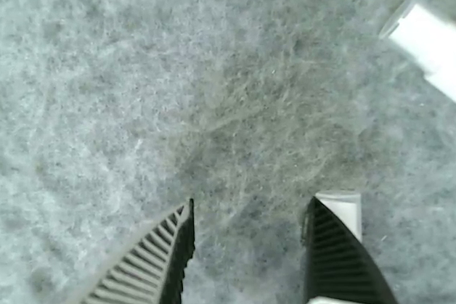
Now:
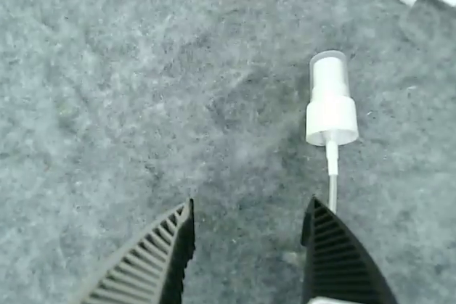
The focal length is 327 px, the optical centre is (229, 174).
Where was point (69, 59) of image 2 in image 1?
[28, 204]
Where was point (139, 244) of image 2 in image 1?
on the gripper
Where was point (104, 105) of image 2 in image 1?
[78, 254]
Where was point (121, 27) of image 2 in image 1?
[80, 159]
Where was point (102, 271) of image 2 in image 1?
on the gripper
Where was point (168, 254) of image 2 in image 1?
on the gripper
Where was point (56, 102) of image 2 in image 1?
[26, 255]
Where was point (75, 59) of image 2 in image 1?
[36, 204]
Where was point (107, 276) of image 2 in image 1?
on the gripper
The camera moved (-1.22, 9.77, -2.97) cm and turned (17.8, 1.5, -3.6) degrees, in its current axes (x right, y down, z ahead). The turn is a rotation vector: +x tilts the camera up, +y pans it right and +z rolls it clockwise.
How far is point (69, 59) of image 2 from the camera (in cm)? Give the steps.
Same point in image 1: (28, 204)
Lens distortion: small
Corrected for the turn = (28, 204) rotated by (-17.8, -1.5, 3.6) degrees = (-5, 300)
Disparity in y = 300 − 59 = 241 px
Pixels from centre = 300 − 174 = 126 px
Depth = (focal length × move down − pixels from centre × move ahead) ÷ disparity = (327 × 9.77 − 126 × (-2.97)) ÷ 241 = (3194.79 − (-374.22)) ÷ 241 = 3569.01 ÷ 241 = 14.8 cm
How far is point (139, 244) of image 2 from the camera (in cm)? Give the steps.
Same point in image 1: it moves with the camera, so can't triangulate
Estimated depth ≈ 10.4 cm
